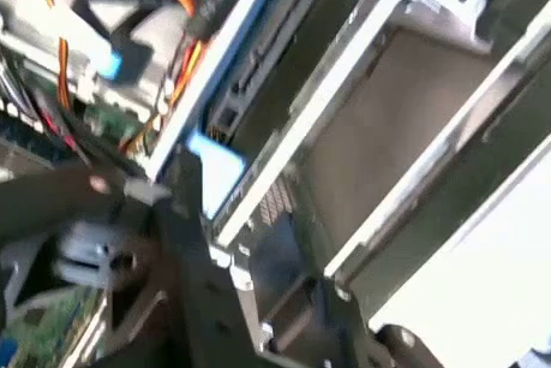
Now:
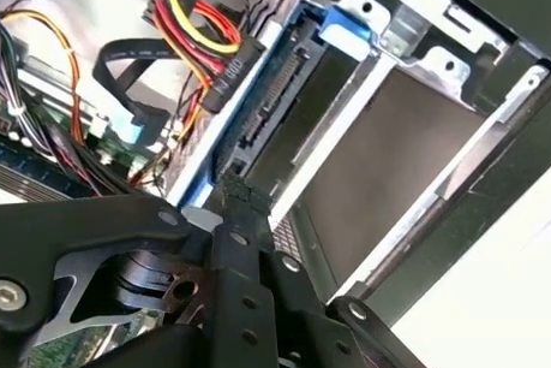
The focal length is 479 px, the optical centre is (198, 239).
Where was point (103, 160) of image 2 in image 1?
[93, 130]
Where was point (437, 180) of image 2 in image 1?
[447, 129]
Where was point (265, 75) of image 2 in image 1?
[262, 19]
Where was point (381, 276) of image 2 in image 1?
[384, 238]
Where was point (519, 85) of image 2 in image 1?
[541, 16]
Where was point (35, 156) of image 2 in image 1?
[21, 125]
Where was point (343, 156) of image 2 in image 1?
[345, 126]
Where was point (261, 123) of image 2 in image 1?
[254, 66]
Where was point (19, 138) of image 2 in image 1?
[4, 106]
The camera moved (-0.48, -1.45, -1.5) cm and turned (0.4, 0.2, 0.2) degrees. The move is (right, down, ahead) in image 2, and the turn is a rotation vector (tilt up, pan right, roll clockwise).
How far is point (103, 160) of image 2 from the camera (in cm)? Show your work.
Same point in image 1: (93, 130)
Lens distortion: small
Without the rotation = (93, 130) rotated by (-0.4, -0.2, -0.2) degrees = (91, 134)
Parallax in y = 134 - 160 = -26 px
Pixels from centre = 134 - 239 = -105 px
Depth = (focal length * move down - pixels from centre * move ahead) / parallax = (479 * (-1.45) - (-105) * (-1.5)) / (-26) = (-694.55 - 157.5) / (-26) = -852.05 / (-26) = 32.8 cm
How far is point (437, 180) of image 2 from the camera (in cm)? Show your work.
Same point in image 1: (447, 129)
Lens distortion: small
Without the rotation = (447, 129) rotated by (-0.4, -0.2, -0.2) degrees = (444, 132)
Parallax in y = 132 - 180 = -48 px
Pixels from centre = 132 - 239 = -107 px
Depth = (focal length * move down - pixels from centre * move ahead) / parallax = (479 * (-1.45) - (-107) * (-1.5)) / (-48) = (-694.55 - 160.5) / (-48) = -855.05 / (-48) = 17.8 cm
